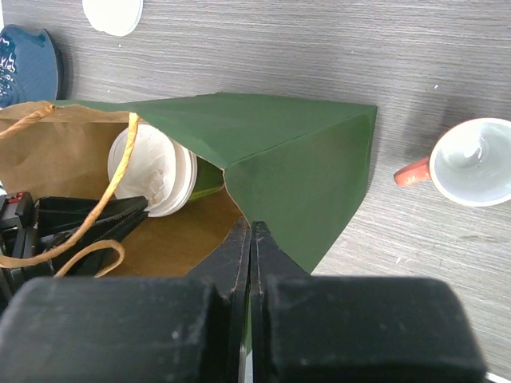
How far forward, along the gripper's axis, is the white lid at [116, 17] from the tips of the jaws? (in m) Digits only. 0.378
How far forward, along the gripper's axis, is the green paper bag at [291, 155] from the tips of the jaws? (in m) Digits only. 0.039
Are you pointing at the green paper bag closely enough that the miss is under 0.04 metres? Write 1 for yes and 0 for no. 1
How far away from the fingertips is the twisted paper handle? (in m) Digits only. 0.123
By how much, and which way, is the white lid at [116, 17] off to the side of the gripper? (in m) left 0.194
